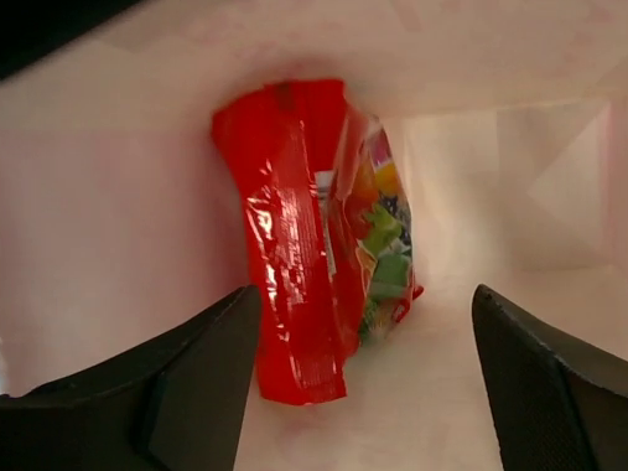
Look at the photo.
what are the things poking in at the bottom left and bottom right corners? black gripper fingers
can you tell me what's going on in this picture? a shiny red packet with a colourful printed patch lies in a pale container, between two black gripper fingers.
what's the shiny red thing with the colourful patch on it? a crinkly plastic packet
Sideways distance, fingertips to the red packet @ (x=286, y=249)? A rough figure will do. 31 millimetres to the left.
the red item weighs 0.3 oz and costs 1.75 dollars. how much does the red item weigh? the red item weighs 0.3 oz.
